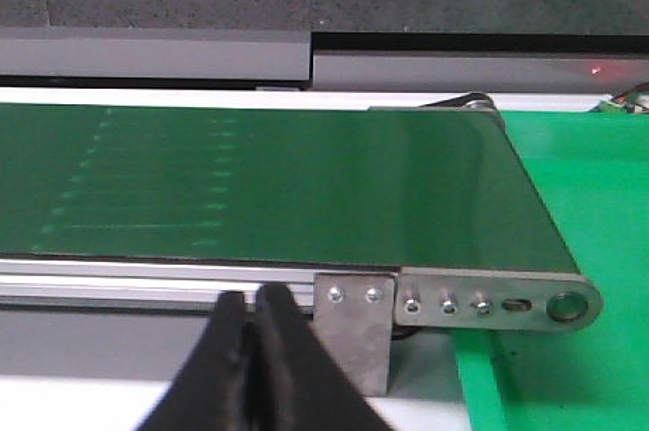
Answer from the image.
Q: Quick one: fingertip distance to the metal bracket at pixel (354,302) in cm?
A: 18.9
Q: In tool terms, how much left/right and up/down until the tool tip points at the green tray at pixel (589,414) in cm? Count right and down as positive.
A: (14.5, 14.5)
Q: The green tray at pixel (589,414) — how far ahead of the fingertips along the approach axis in cm?
A: 15.1
